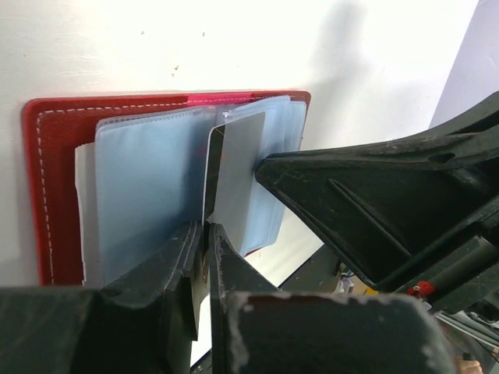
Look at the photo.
Q: hey, quick one: which side does the pale blue-grey sleeves at column 139, row 188 need to scoot toward to be centred horizontally in the picture?
a) left
b) right
A: b)
Q: Should the gripper move right or left so that it ends up closer to the card holder at column 56, row 188?
a) right
b) left
A: b)
